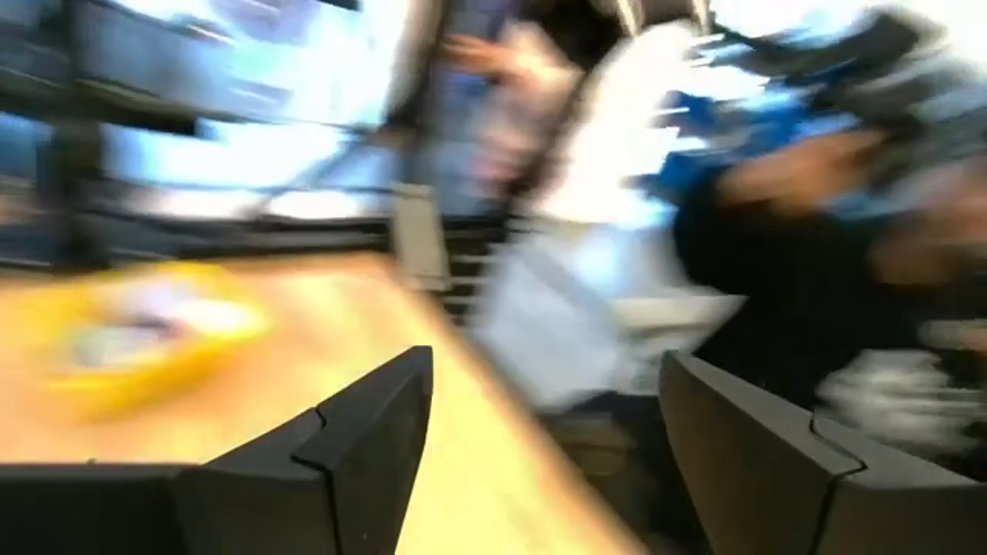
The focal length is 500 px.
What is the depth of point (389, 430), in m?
0.08
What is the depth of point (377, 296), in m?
0.66
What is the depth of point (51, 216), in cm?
48.7
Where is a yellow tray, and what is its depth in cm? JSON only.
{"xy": [64, 307], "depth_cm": 41.7}
